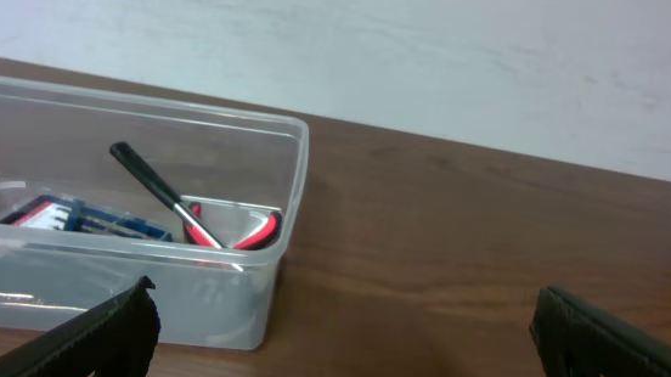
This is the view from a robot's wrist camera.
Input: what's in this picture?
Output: a clear plastic bin with a few items in it, including something with a long black handle and a red and black object, sits on a dark brown wooden surface in front of a pale wall, with dark gripper fingertips at the bottom edges.
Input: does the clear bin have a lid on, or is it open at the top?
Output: it's open at the top.
Input: Quick one: the point at (437, 186) or the point at (225, 345), which is farther out from the camera? Reply in plain English.
Output: the point at (437, 186)
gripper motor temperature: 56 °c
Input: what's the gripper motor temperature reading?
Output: 56 °c
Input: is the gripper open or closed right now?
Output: it's open, with its fingers wide apart.
